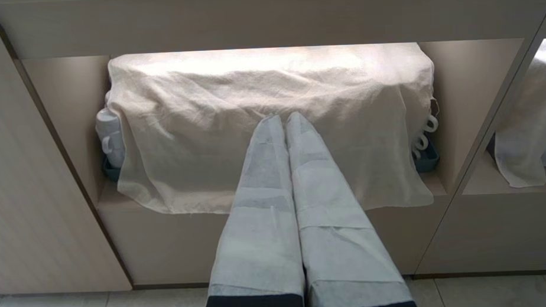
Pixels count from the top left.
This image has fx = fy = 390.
Seen from the camera, the spot at <473, 261> lies at a depth of 45.0in.
Measured from the camera, the spot at <205, 224> is 36.8in away.
From the lens, the spot at <245, 130> is about 33.8in away.
In camera coordinates, the spot at <449, 200> has a depth of 36.7in.
